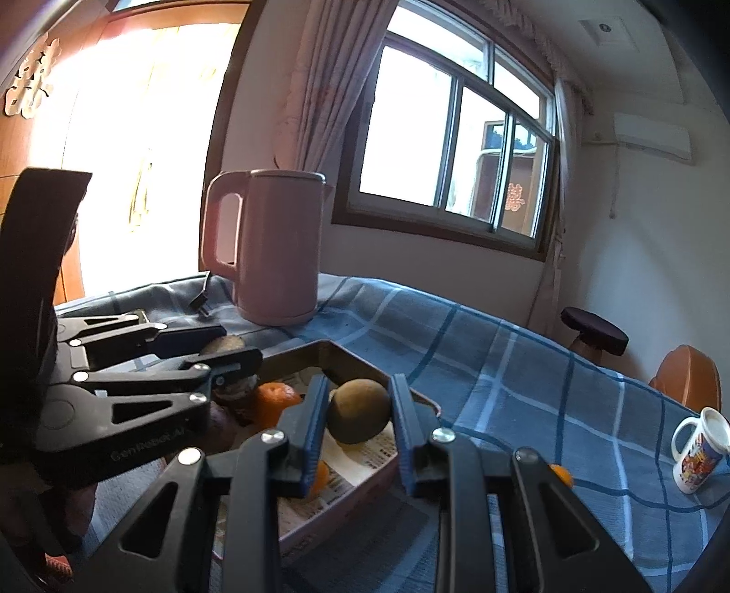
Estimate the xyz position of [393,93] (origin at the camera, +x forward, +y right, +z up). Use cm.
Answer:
(106.3, 18.6, 108.3)

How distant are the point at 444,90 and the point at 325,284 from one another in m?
1.454

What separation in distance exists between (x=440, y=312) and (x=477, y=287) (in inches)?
56.45

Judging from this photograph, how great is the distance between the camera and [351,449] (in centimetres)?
21.3

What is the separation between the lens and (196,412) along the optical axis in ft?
0.286

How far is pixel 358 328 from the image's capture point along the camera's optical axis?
0.415m

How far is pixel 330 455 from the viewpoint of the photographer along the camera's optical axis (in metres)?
0.204

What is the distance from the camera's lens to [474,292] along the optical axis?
169.8 cm

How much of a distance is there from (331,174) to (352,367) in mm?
999

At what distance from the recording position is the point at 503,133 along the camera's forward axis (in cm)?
141.7

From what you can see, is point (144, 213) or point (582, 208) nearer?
point (144, 213)

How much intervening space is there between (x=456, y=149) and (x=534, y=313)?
1.543 metres

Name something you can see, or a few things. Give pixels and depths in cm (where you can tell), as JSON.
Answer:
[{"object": "brown kiwi-like fruit", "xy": [358, 411], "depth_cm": 10.2}, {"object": "small orange", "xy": [564, 475]}]

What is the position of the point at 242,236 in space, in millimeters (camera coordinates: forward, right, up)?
(375, -166, 111)

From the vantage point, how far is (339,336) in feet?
1.261

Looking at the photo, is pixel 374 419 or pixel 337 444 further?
pixel 337 444

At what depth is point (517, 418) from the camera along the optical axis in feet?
0.863

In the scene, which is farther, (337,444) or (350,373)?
(350,373)
